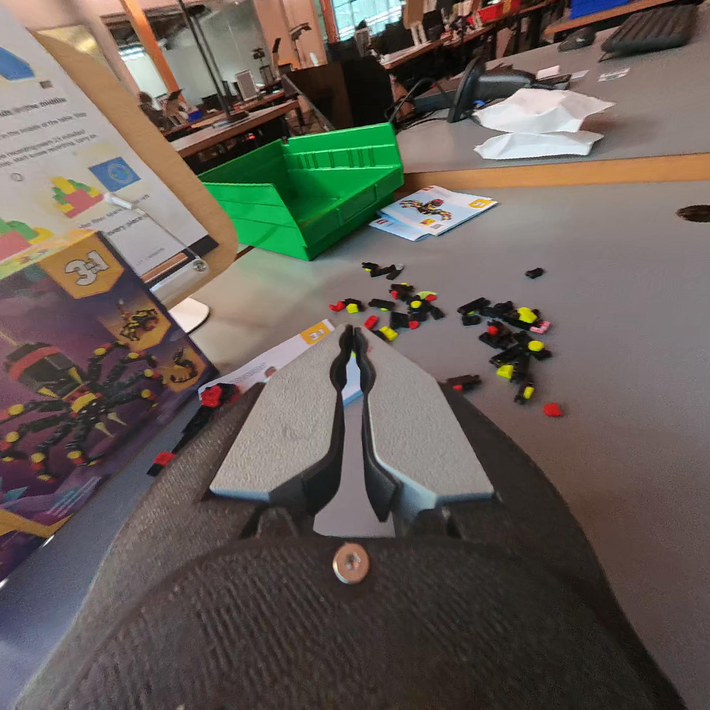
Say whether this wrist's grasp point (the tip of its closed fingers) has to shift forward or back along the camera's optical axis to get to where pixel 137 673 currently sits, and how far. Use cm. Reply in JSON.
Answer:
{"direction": "back", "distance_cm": 11.3}

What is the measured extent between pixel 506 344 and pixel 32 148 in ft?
1.33

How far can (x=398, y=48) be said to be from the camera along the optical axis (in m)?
2.92

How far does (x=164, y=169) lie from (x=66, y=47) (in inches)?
4.48

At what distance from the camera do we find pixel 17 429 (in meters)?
0.18

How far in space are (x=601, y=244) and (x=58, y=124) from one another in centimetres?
49.2

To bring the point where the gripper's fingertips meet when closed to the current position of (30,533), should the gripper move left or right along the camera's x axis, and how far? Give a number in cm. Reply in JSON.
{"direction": "left", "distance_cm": 21.1}

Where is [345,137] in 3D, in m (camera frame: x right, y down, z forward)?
(-0.015, -0.344, 0.470)

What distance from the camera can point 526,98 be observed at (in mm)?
414

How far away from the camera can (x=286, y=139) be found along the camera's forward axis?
1871mm

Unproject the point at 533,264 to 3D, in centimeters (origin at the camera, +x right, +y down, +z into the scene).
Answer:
(16.9, -8.6, 28.3)

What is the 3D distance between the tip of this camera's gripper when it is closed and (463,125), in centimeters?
66.5

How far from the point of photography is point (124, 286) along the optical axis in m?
0.20

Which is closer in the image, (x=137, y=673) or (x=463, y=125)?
(x=137, y=673)

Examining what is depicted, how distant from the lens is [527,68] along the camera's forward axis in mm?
860

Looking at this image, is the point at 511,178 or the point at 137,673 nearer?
the point at 137,673

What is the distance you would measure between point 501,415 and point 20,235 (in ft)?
1.24

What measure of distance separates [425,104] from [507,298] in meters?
0.80

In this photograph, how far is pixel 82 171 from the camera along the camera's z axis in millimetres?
260

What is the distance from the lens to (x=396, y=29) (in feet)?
9.36

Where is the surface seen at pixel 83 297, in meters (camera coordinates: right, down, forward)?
(-0.170, -0.036, 0.187)

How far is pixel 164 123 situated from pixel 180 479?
6.49 metres

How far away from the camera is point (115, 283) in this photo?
198 millimetres

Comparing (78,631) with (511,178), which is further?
(511,178)

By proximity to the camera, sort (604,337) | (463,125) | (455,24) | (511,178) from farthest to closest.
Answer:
1. (455,24)
2. (463,125)
3. (511,178)
4. (604,337)

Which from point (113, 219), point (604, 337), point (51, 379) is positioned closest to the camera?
point (51, 379)

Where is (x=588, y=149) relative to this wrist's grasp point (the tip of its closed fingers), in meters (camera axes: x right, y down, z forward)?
(0.271, -0.223, 0.194)
